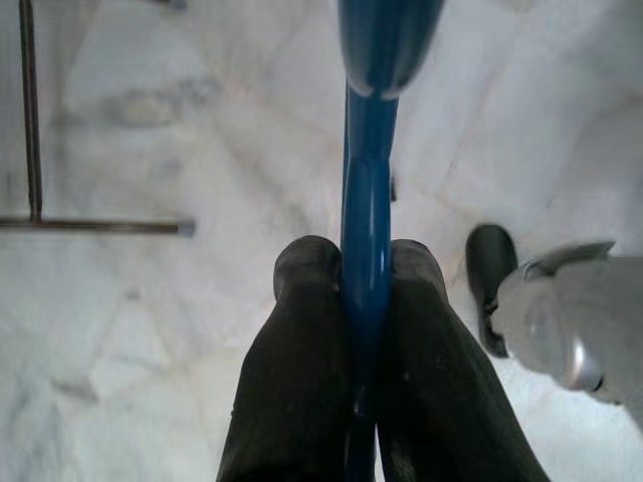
pixel column 65, row 114 vs pixel column 509, row 46 depth delta (centimetres) = 23.2
pixel column 495, row 82 depth (centimetres) = 57.4
pixel column 445, row 169 vs pixel column 207, row 263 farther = pixel column 207, row 263
point-to-point distance pixel column 135, row 246–pixel column 65, row 114 (centimetres) = 31.4
depth of pixel column 135, row 246 (centimetres) = 75.5
pixel column 88, row 133 distance from lens (centimetres) = 77.8
real distance pixel column 509, row 46 to pixel column 445, row 169 (centimetres) = 19.2
